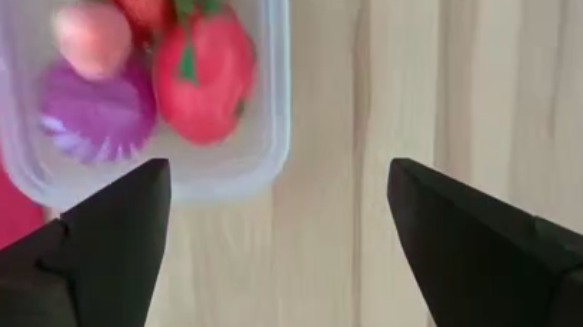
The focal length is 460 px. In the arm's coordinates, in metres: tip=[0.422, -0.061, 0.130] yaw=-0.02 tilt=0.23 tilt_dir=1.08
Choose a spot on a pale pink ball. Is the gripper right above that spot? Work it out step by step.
Pale pink ball: at (92, 32)
Where the gripper would land: (241, 113)
Offset right in the picture ≈ -0.059 m
Offset up in the picture ≈ 0.036 m
Picture right, in the arm's axes = (cos(yaw), sin(yaw)) = (cos(-0.02), sin(-0.02)) = (1.000, -0.020)
Picture up, in the arm's axes = (-sin(yaw), cos(yaw)) = (0.020, 1.000)
Move = offset right · picture right + offset up · picture up = -0.059 · (1.000, -0.020) + 0.036 · (0.020, 1.000) = (-0.058, 0.037) m
New position = tip + move = (0.422, -0.061) + (-0.058, 0.037) = (0.364, -0.024) m
Distance to move = √((-0.058)² + 0.037²) = 0.069 m
Lined up (within 0.02 m)? 0.069 ≥ 0.02, so no
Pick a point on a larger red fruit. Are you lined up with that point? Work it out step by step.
Larger red fruit: at (203, 70)
Where the gripper would land: (241, 113)
Offset right in the picture ≈ -0.017 m
Offset up in the picture ≈ 0.020 m
Picture right, in the arm's axes = (cos(yaw), sin(yaw)) = (cos(-0.02), sin(-0.02)) = (1.000, -0.020)
Picture up, in the arm's axes = (-sin(yaw), cos(yaw)) = (0.020, 1.000)
Move = offset right · picture right + offset up · picture up = -0.017 · (1.000, -0.020) + 0.020 · (0.020, 1.000) = (-0.017, 0.020) m
New position = tip + move = (0.422, -0.061) + (-0.017, 0.020) = (0.405, -0.041) m
Distance to move = √((-0.017)² + 0.020²) = 0.026 m
Lined up (within 0.02 m)? 0.026 ≥ 0.02, so no
